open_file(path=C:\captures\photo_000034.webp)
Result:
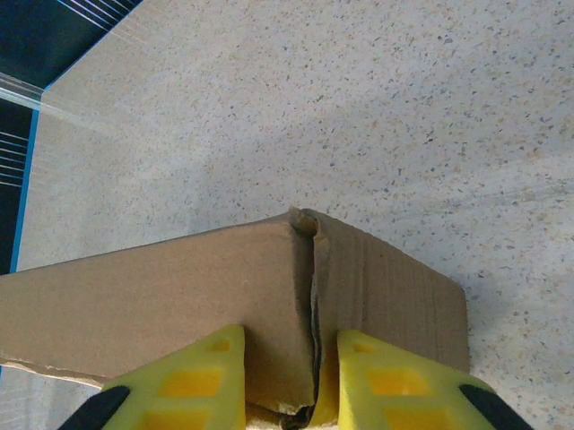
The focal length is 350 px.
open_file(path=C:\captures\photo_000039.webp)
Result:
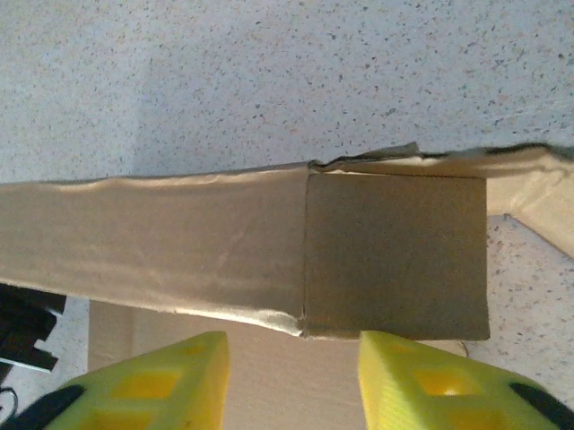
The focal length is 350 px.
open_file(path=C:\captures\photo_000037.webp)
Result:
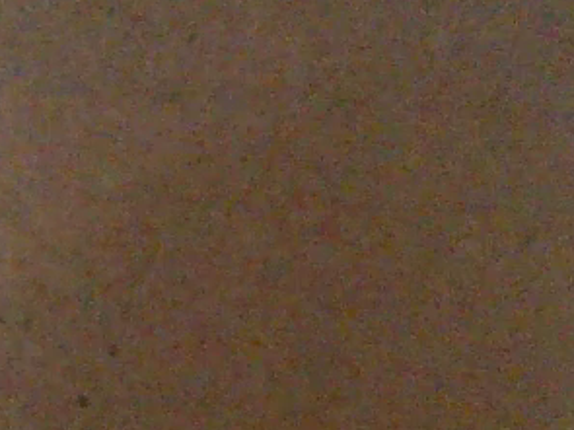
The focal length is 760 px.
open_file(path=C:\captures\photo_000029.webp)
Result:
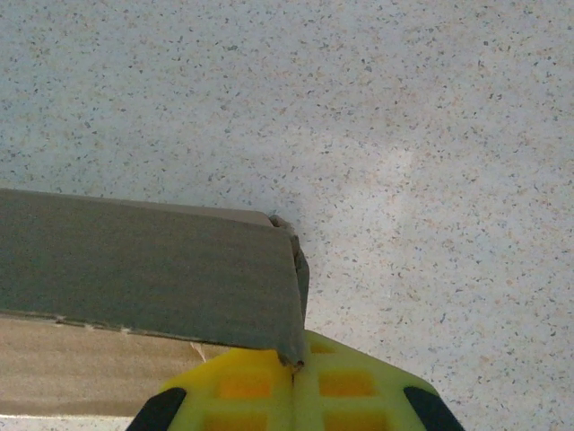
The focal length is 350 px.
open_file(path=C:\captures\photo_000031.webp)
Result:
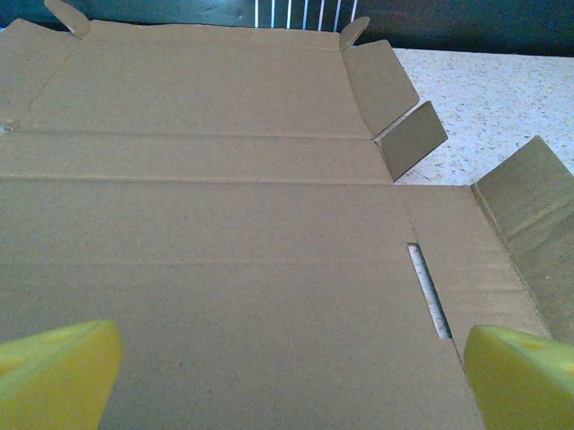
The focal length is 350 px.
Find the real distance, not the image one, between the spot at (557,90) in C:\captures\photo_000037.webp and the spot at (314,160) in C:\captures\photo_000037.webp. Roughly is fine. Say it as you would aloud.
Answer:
Two centimetres
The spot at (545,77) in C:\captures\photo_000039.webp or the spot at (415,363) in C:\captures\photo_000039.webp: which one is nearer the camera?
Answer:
The spot at (415,363) in C:\captures\photo_000039.webp
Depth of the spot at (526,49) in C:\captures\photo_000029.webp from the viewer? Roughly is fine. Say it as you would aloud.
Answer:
Twenty-six centimetres
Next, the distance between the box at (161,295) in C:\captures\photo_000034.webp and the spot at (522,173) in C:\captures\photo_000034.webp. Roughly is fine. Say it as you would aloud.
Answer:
Twenty centimetres
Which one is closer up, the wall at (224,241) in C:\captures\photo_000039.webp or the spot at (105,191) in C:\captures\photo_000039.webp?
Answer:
The wall at (224,241) in C:\captures\photo_000039.webp
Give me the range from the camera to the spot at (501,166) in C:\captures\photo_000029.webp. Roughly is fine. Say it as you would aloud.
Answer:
Twenty-six centimetres
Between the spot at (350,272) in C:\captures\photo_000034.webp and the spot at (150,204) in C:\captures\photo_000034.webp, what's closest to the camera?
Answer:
The spot at (350,272) in C:\captures\photo_000034.webp
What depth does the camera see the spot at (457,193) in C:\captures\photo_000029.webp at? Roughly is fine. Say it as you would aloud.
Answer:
Twenty-six centimetres
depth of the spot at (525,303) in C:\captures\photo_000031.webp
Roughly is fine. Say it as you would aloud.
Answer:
Nineteen centimetres
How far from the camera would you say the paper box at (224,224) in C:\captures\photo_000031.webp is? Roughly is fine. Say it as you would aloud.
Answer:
Twenty-one centimetres
